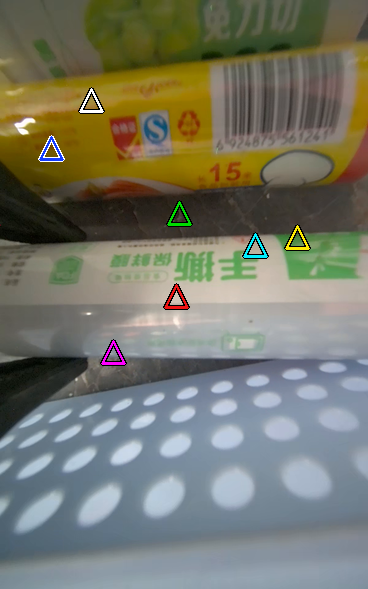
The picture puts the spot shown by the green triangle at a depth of 107 millimeters.
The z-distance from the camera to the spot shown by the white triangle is 67 millimeters.
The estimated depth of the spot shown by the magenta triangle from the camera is 71 millimeters.
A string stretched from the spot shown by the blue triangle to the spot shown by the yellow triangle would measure 84 millimeters.
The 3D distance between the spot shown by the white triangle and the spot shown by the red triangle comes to 70 millimeters.
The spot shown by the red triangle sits 61 millimeters from the camera.
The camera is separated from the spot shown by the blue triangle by 72 millimeters.
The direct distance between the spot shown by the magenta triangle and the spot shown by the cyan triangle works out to 57 millimeters.
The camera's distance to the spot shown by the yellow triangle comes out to 66 millimeters.
